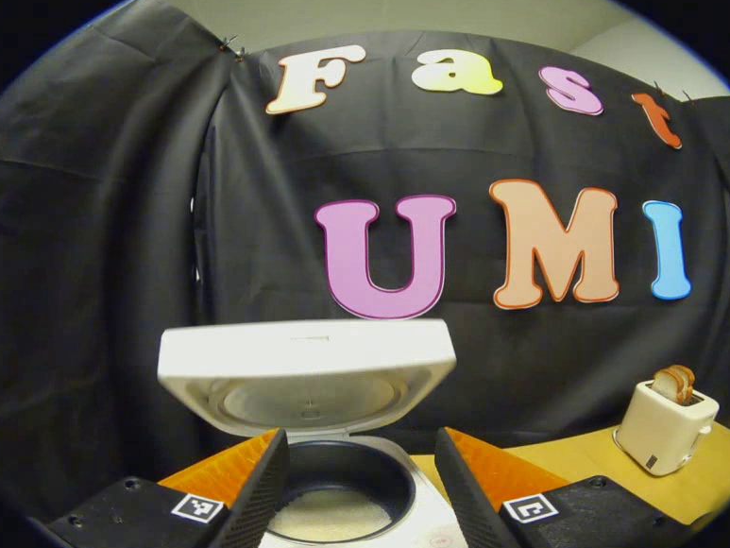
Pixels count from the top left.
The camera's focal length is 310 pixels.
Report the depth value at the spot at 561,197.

approx. 0.585 m

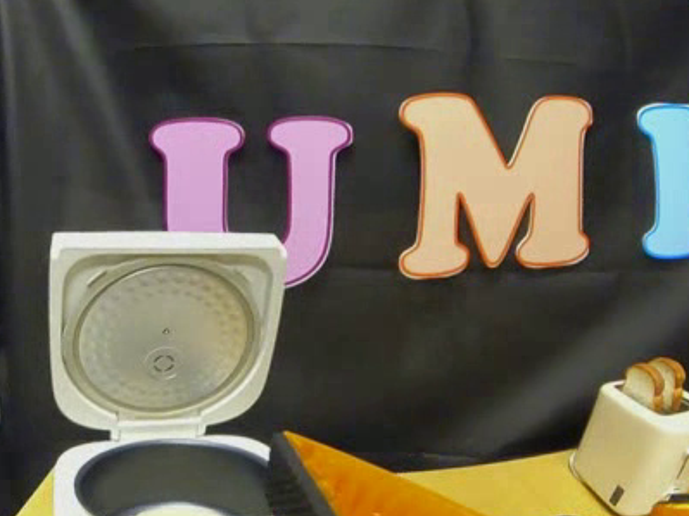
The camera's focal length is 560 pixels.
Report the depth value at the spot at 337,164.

approx. 0.853 m

